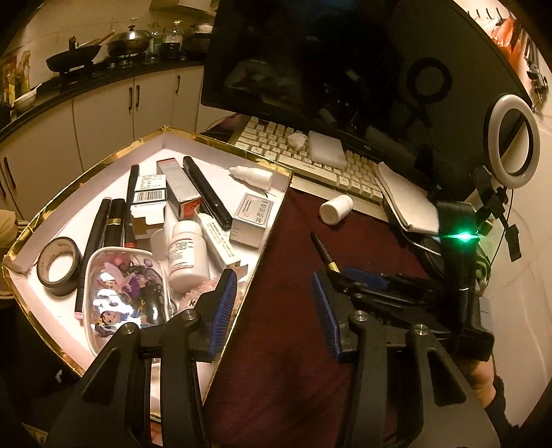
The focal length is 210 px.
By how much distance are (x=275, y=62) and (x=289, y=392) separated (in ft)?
1.486

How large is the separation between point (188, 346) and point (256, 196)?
185 millimetres

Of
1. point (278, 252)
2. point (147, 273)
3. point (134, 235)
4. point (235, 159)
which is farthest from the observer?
point (235, 159)

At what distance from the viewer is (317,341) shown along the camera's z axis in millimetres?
174

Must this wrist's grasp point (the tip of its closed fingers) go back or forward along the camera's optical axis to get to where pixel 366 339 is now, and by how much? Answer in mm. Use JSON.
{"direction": "back", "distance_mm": 67}

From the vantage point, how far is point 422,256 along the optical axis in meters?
0.296

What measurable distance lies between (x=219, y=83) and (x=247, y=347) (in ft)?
1.385

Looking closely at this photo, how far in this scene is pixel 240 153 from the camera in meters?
0.296

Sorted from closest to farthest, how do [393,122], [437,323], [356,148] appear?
[437,323] < [393,122] < [356,148]

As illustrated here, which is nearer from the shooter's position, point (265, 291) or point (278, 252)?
point (265, 291)

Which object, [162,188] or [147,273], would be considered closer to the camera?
[147,273]

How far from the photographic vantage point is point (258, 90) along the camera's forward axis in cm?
33.9

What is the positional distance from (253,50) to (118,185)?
0.311 meters

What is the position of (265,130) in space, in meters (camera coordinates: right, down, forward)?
(-0.016, -0.178, 0.371)

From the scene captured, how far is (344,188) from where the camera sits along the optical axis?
13.41 inches

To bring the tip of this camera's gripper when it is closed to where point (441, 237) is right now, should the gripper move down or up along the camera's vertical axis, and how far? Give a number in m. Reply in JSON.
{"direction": "up", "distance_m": 0.027}

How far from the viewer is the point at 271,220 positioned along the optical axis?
0.234 meters

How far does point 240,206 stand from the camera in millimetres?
213

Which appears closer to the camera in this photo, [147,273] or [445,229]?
[445,229]

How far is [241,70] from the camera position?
0.311 meters

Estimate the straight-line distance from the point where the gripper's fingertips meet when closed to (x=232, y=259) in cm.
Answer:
5.4

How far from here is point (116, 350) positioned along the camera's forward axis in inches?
2.07

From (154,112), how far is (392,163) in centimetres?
126.5

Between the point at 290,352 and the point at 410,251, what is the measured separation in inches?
10.95

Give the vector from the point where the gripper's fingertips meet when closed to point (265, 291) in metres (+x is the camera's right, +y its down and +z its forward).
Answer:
(-0.008, 0.028, 0.067)

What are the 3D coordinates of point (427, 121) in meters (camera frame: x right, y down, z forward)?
(0.313, -0.213, 0.309)

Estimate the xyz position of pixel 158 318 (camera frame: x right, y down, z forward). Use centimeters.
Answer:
(-8.1, 6.5, 12.3)
